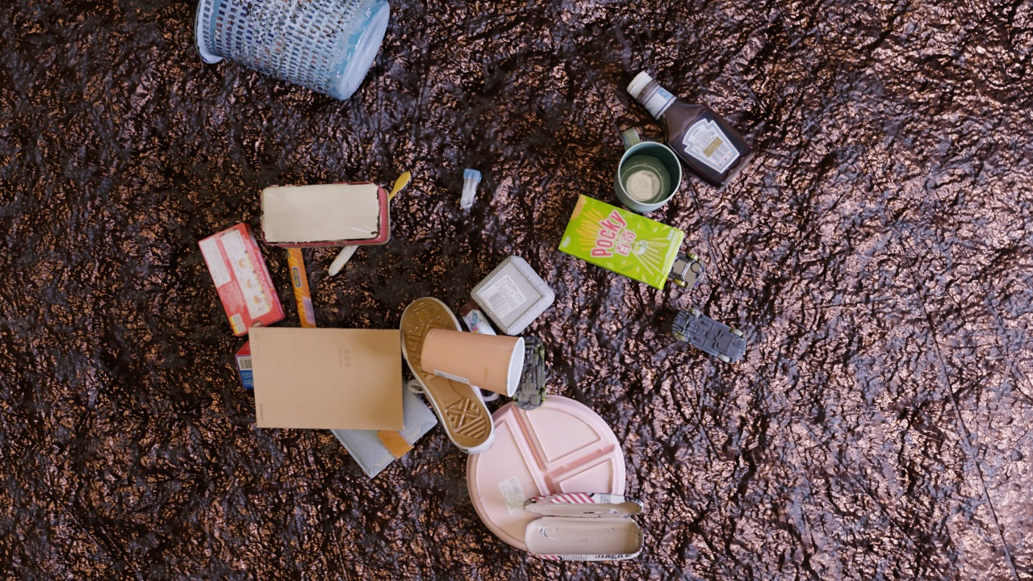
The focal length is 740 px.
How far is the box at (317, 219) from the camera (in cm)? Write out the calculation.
Opposite edges: (261, 217), (389, 212)
Physical size ~ 18.0 cm
Size in pixels = sqrt((389 - 261)**2 + (217 - 212)**2) = 128 px
Distance from the camera = focal length * physical size / size in pixels = 740 * 18.0 / 128 = 104.1 cm
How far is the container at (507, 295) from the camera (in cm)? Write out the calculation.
Opposite edges: (489, 317), (536, 273)
Physical size ~ 8.9 cm
Size in pixels = sqrt((536 - 489)**2 + (317 - 273)**2) = 64 px
Distance from the camera = focal length * physical size / size in pixels = 740 * 8.9 / 64 = 102.9 cm
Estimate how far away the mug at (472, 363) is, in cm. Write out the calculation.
Opposite edges: (421, 351), (522, 368)
Physical size ~ 13.4 cm
Size in pixels = sqrt((522 - 421)**2 + (368 - 351)**2) = 102 px
Distance from the camera = focal length * physical size / size in pixels = 740 * 13.4 / 102 = 97.2 cm
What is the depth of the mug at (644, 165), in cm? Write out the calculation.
Opposite edges: (635, 129), (636, 212)
Physical size ~ 11.4 cm
Size in pixels = sqrt((636 - 635)**2 + (212 - 129)**2) = 83 px
Distance from the camera = focal length * physical size / size in pixels = 740 * 11.4 / 83 = 101.6 cm
